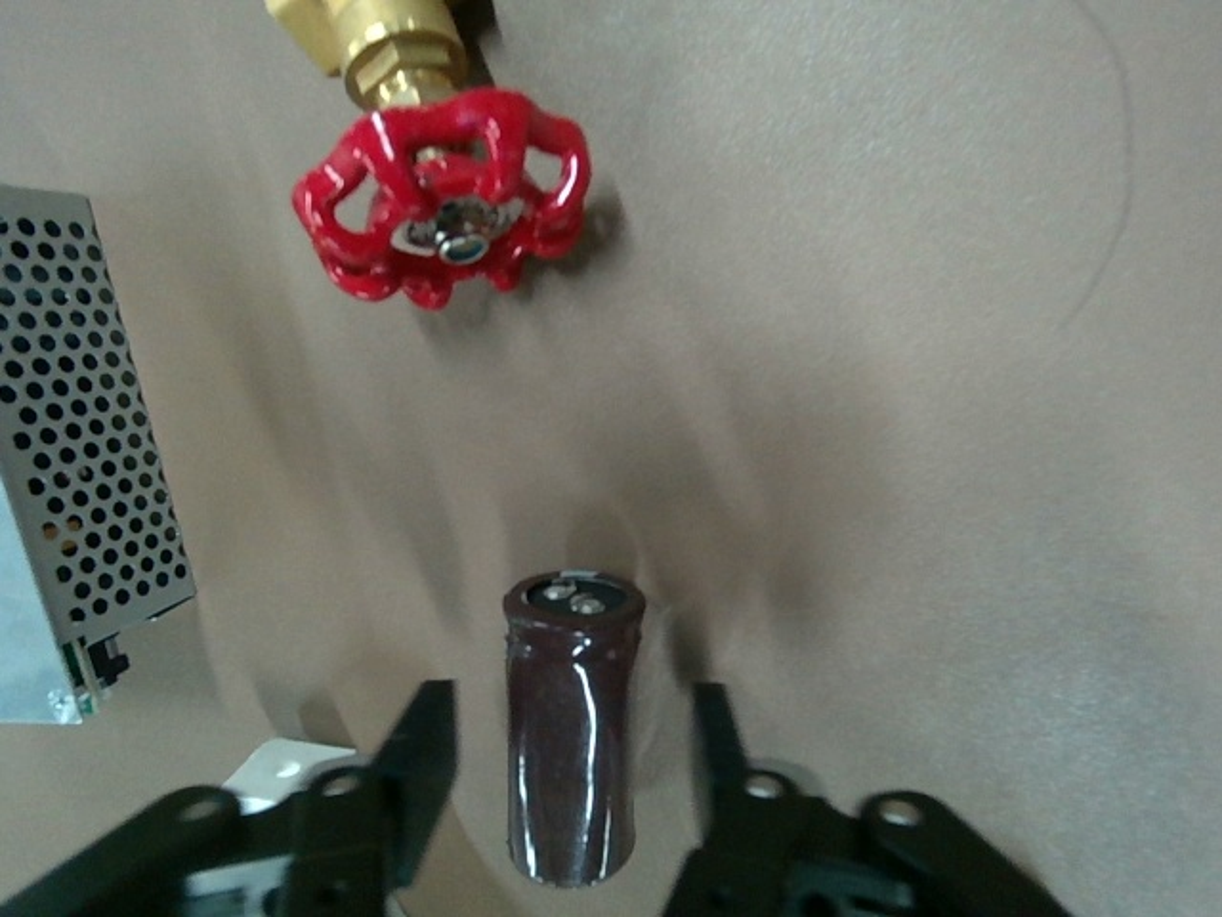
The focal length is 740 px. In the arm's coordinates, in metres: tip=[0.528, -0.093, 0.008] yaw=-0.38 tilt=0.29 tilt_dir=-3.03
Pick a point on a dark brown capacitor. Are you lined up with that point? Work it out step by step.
Dark brown capacitor: pixel (569, 734)
Going straight down, the gripper lands at: (570, 746)
Offset right in the picture ≈ 0.004 m
Offset up in the picture ≈ 0.011 m
Picture right, in the arm's axes = (cos(yaw), sin(yaw)) = (cos(-0.38), sin(-0.38)) = (0.929, -0.371)
Picture up, in the arm's axes = (-sin(yaw), cos(yaw)) = (0.371, 0.929)
Move = offset right × picture right + offset up × picture up = 0.004 × (0.929, -0.371) + 0.011 × (0.371, 0.929) = (0.008, 0.009) m
New position = tip + move = (0.528, -0.093) + (0.008, 0.009) = (0.536, -0.084) m
Length of the move = √(0.008² + 0.009²) = 0.012 m
Lined up (within 0.02 m)? 0.012 < 0.02, so yes
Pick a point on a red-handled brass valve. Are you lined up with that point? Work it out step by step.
Red-handled brass valve: pixel (442, 201)
Going straight down, the gripper lands at: (570, 746)
Offset right in the picture ≈ -0.008 m
Offset up in the picture ≈ 0.113 m
Picture right, in the arm's axes = (cos(yaw), sin(yaw)) = (cos(-0.38), sin(-0.38)) = (0.929, -0.371)
Picture up, in the arm's axes = (-sin(yaw), cos(yaw)) = (0.371, 0.929)
Move = offset right × picture right + offset up × picture up = -0.008 × (0.929, -0.371) + 0.113 × (0.371, 0.929) = (0.034, 0.108) m
New position = tip + move = (0.528, -0.093) + (0.034, 0.108) = (0.562, 0.015) m
Length of the move = √(0.034² + 0.108²) = 0.113 m
Lined up (within 0.02 m)? 0.113 ≥ 0.02, so no
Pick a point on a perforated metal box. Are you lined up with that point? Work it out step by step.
Perforated metal box: pixel (86, 518)
Going straight down, the gripper lands at: (570, 746)
Offset right in the picture ≈ -0.119 m
Offset up in the picture ≈ 0.048 m
Picture right, in the arm's axes = (cos(yaw), sin(yaw)) = (cos(-0.38), sin(-0.38)) = (0.929, -0.371)
Picture up, in the arm's axes = (-sin(yaw), cos(yaw)) = (0.371, 0.929)
Move = offset right × picture right + offset up × picture up = -0.119 × (0.929, -0.371) + 0.048 × (0.371, 0.929) = (-0.093, 0.089) m
New position = tip + move = (0.528, -0.093) + (-0.093, 0.089) = (0.435, -0.004) m
Length of the move = √((-0.093)² + 0.089²) = 0.129 m
Lined up (within 0.02 m)? 0.129 ≥ 0.02, so no
